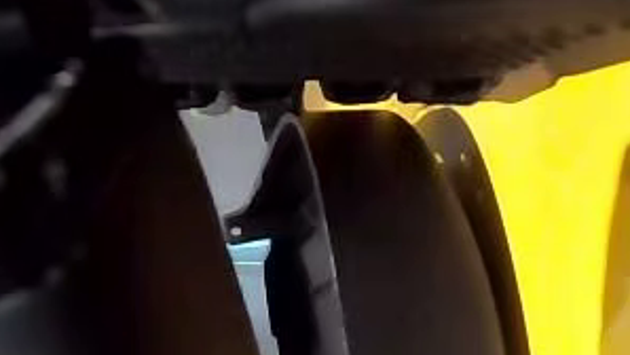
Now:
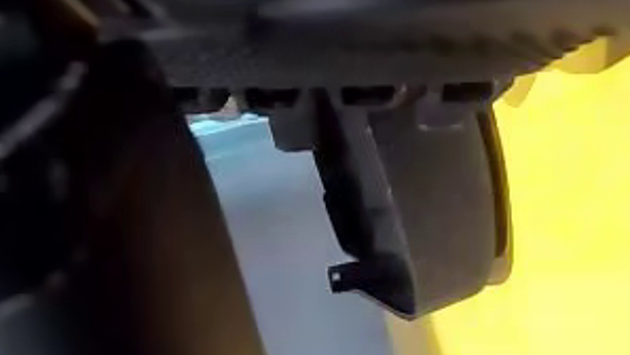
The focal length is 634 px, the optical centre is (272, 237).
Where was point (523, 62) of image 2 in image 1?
on the gripper
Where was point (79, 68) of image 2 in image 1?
on the gripper
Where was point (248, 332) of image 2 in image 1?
on the gripper
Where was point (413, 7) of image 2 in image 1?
on the gripper
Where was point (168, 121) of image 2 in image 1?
on the gripper
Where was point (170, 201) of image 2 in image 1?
on the gripper
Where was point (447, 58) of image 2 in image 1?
on the gripper
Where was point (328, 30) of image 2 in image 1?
on the gripper
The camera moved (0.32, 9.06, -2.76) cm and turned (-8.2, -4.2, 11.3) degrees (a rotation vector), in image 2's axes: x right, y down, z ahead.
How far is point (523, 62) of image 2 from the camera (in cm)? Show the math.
In image 1: it moves with the camera, so can't triangulate
Depth by eye ≈ 8.0 cm
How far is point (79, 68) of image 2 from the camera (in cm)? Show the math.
In image 1: it moves with the camera, so can't triangulate
Depth by eye ≈ 5.5 cm
